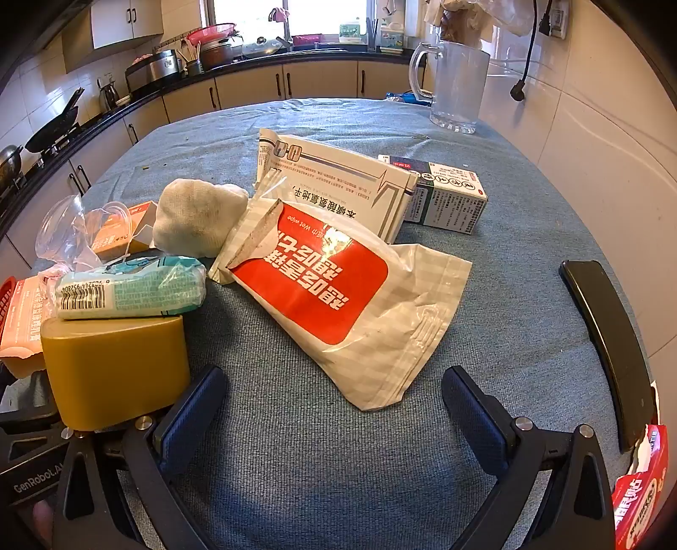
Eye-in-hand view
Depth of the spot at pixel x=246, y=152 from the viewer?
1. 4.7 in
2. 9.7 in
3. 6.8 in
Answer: 2
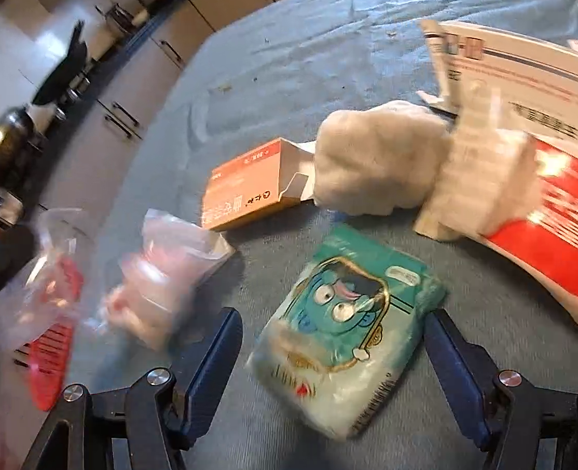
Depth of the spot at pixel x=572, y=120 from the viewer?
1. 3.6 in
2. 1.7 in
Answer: 1
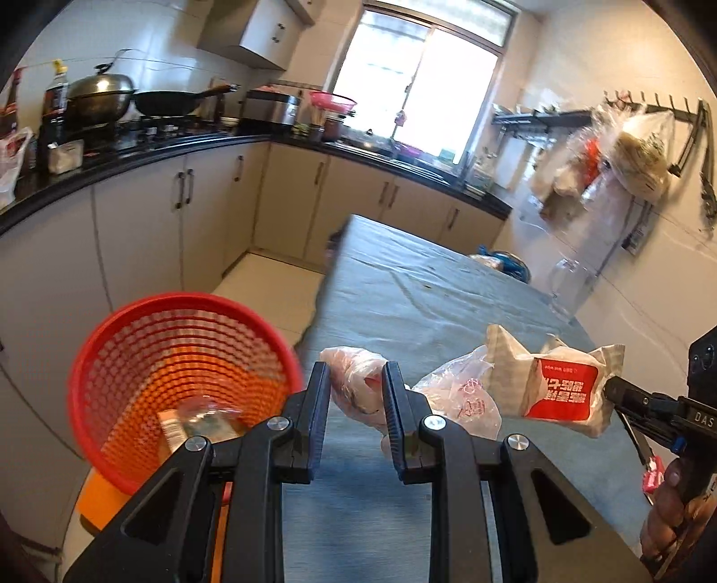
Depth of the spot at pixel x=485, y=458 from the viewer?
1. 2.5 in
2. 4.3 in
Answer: 1
